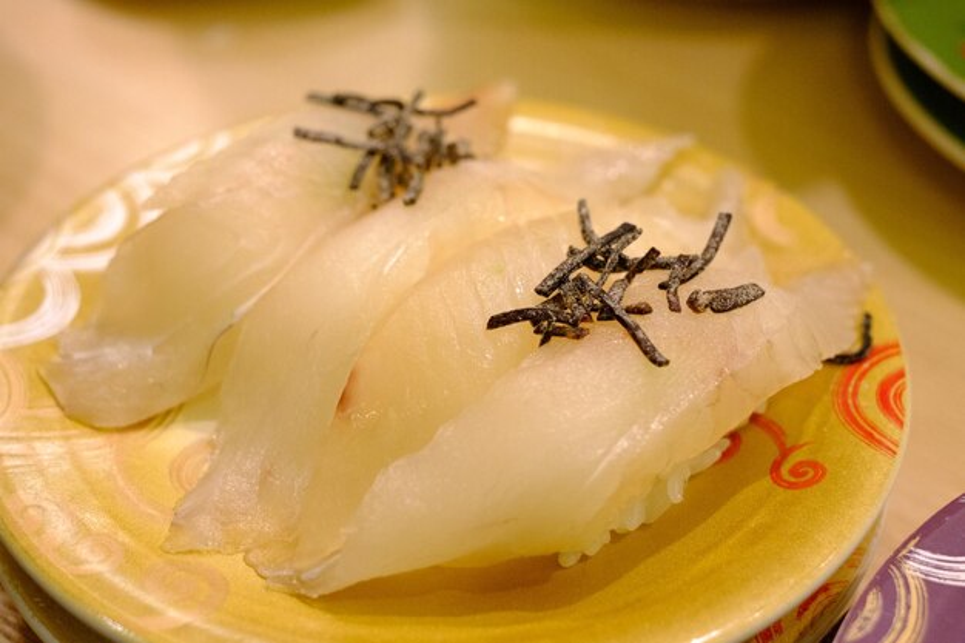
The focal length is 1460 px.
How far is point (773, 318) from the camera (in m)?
0.21
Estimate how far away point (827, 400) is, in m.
0.23
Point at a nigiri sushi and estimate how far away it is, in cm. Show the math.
Position in the image: (540, 417)
Edges: (253, 555), (859, 282)
Size in the image = sqrt((859 - 253)^2 + (555 - 282)^2) = 665 px
Actual size: about 9.1 cm
Depth = focal length * actual size / size in the image = 1460 * 9.1 / 665 = 20.0 cm
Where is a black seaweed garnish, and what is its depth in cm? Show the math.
Position in the image: (609, 301)
Edges: (489, 319), (757, 286)
Size in the image = sqrt((757 - 489)^2 + (319 - 286)^2) = 270 px
Actual size: about 3.8 cm
Depth = focal length * actual size / size in the image = 1460 * 3.8 / 270 = 20.5 cm
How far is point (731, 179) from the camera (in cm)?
27.2
